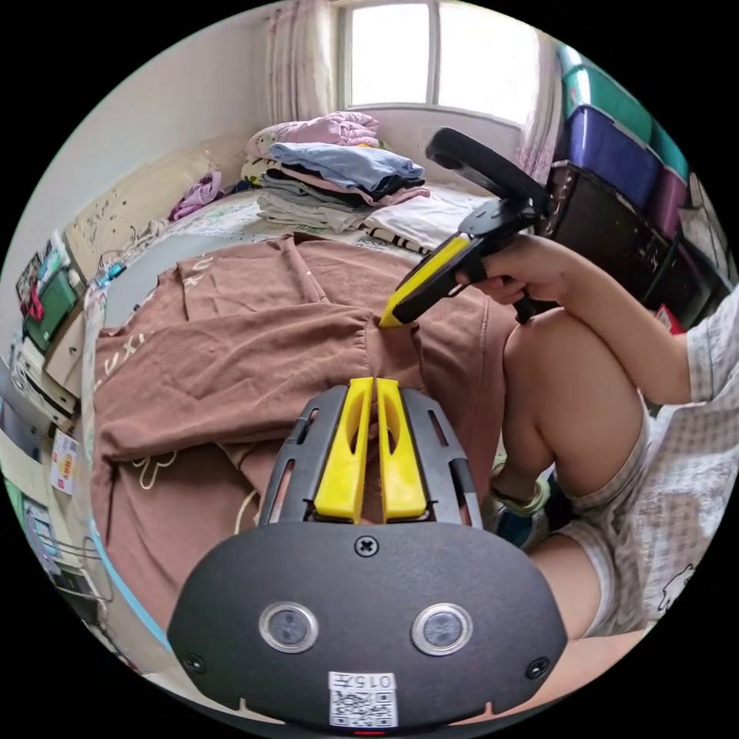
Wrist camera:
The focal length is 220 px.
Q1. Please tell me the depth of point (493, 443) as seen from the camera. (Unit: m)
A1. 0.184

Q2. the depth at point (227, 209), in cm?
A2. 73.7

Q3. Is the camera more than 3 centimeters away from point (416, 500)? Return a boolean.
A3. true

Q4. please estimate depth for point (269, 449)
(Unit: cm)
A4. 15.4

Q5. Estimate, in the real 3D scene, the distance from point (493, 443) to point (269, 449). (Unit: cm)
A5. 20.0

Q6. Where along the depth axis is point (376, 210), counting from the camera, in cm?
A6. 43.5

